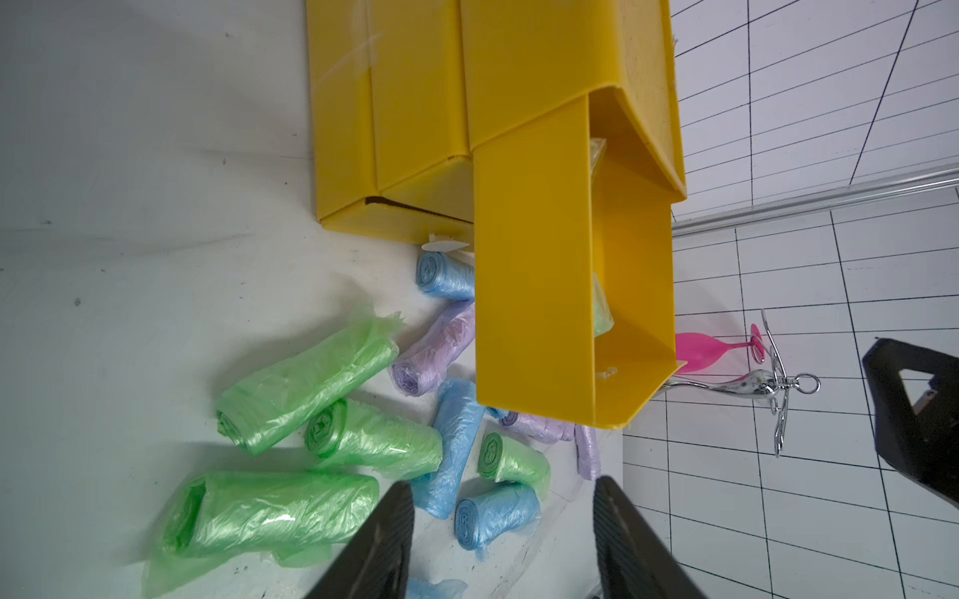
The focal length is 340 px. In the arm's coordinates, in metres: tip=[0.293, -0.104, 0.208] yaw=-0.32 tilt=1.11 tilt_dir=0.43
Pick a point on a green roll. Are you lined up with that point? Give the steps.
Green roll: at (354, 435)
Where the gripper would land if lowered vertically: (254, 434)
Offset right in the picture ~ 0.058 m
Offset up in the picture ~ -0.009 m
Picture right, in the arm's axes = (cos(yaw), sin(yaw)) = (cos(-0.32), sin(-0.32)) = (0.949, -0.315)
Picture up, in the arm's axes = (-sin(yaw), cos(yaw)) = (0.315, 0.949)
Move = offset right * picture right + offset up * picture up = 0.058 * (0.949, -0.315) + (-0.009) * (0.315, 0.949) = (0.052, -0.027) m
Goal = tip + move = (0.293, -0.104) + (0.052, -0.027) = (0.345, -0.131) m
Distance to move = sqrt(0.052**2 + (-0.027)**2) = 0.059 m
Lined up (within 0.02 m)? 0.059 >= 0.02, so no
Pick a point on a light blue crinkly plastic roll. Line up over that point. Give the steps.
Light blue crinkly plastic roll: at (497, 512)
Where the gripper would land if lowered vertically: (254, 434)
Offset right in the picture ~ 0.228 m
Offset up in the picture ~ -0.103 m
Picture right, in the arm's axes = (cos(yaw), sin(yaw)) = (cos(-0.32), sin(-0.32)) = (0.949, -0.315)
Picture up, in the arm's axes = (-sin(yaw), cos(yaw)) = (0.315, 0.949)
Move = offset right * picture right + offset up * picture up = 0.228 * (0.949, -0.315) + (-0.103) * (0.315, 0.949) = (0.184, -0.170) m
Goal = tip + move = (0.293, -0.104) + (0.184, -0.170) = (0.477, -0.274) m
Distance to move = sqrt(0.184**2 + (-0.170)**2) = 0.251 m
Lined up before moving (within 0.02 m)? 0.251 >= 0.02, so no
